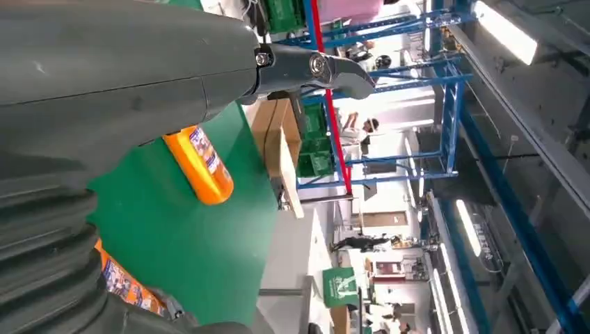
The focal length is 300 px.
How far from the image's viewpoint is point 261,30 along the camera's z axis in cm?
109.6
